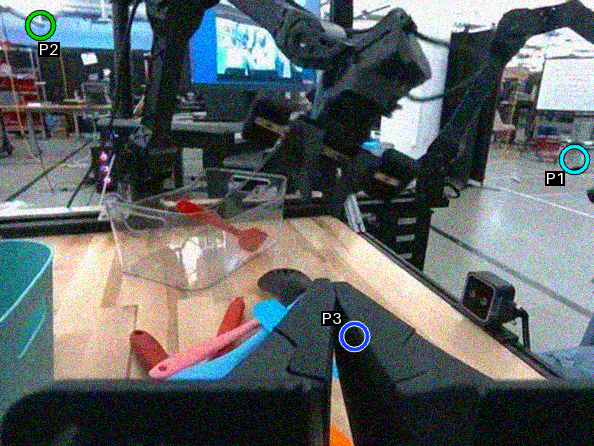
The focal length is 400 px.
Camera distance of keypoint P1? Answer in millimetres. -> 4551 mm.
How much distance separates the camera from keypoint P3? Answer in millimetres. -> 81 mm.
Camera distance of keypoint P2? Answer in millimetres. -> 3928 mm.
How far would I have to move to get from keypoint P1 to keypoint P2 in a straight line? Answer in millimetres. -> 5872 mm.
